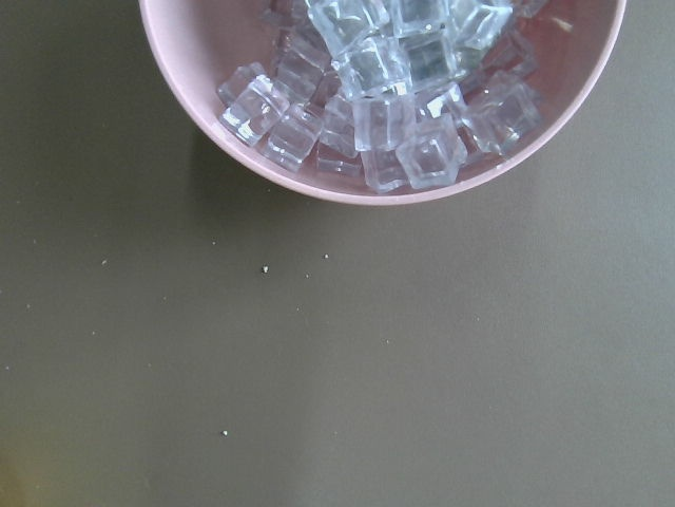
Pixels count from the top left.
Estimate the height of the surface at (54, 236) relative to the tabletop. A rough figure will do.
It's 0cm up.
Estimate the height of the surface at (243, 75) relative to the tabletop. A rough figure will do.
It's 6cm up.
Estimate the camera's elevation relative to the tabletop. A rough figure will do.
It's 29cm up.
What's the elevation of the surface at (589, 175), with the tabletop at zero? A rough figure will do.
Its height is 0cm.
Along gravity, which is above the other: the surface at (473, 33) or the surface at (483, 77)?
It's the surface at (473, 33).
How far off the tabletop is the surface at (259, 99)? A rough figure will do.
Its height is 7cm.
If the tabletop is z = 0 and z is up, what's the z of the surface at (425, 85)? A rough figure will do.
It's 7cm up.
